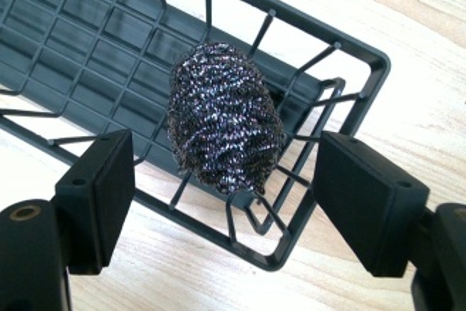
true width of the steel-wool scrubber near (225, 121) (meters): 0.049
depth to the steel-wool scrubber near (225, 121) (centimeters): 12.3
